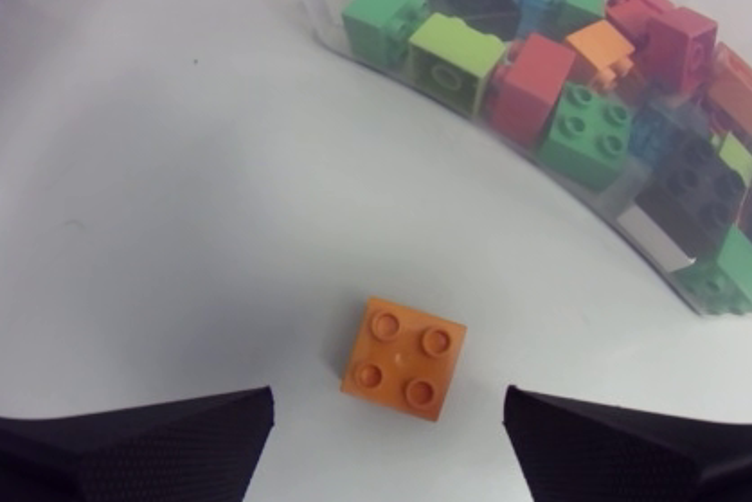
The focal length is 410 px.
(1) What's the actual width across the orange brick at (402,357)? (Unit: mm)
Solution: 32 mm
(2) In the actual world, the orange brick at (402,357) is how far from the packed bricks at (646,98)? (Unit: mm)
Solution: 101 mm
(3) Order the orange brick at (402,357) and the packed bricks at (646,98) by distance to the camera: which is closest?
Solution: The packed bricks
